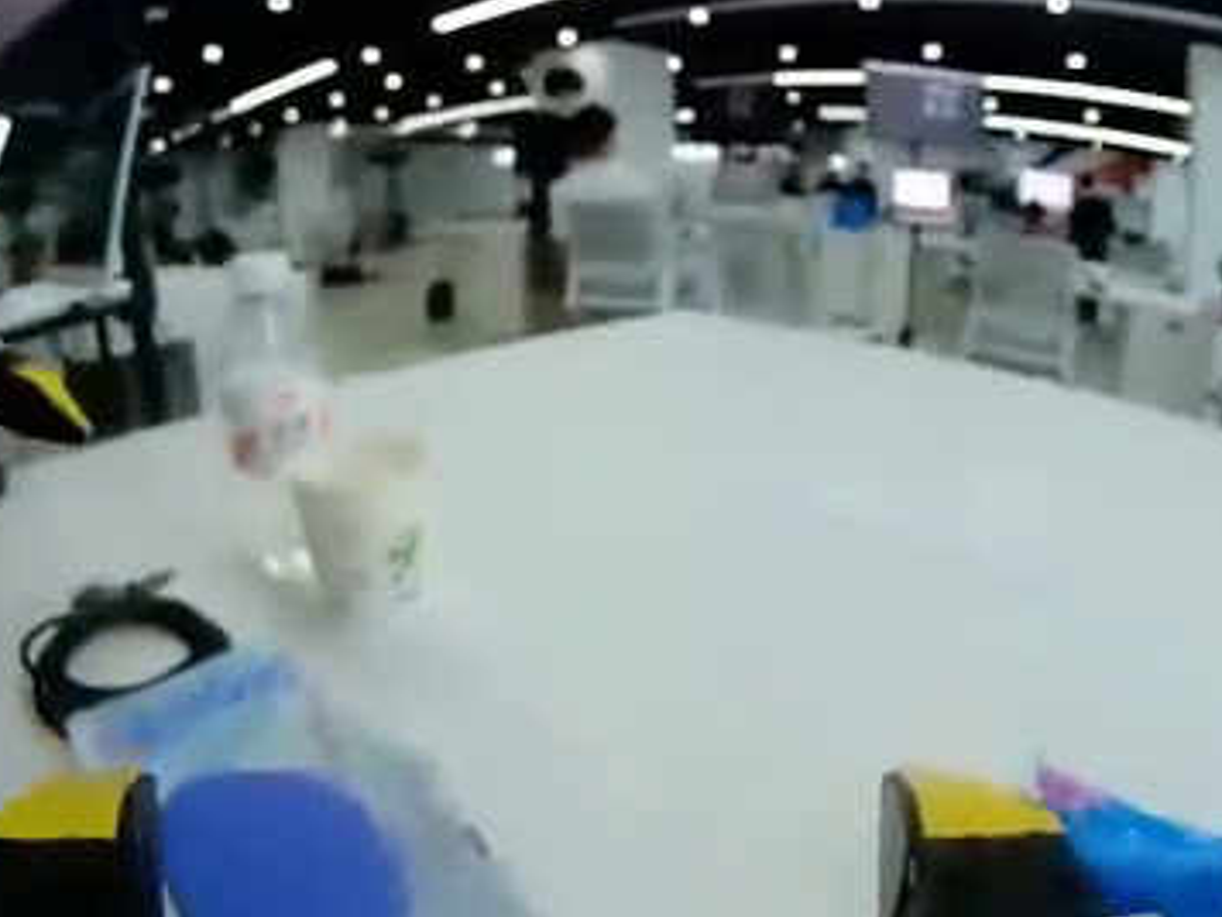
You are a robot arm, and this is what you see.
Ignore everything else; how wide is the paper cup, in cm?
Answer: 5.6 cm
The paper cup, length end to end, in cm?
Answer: 9.2 cm
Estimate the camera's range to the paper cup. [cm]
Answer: 33.0 cm
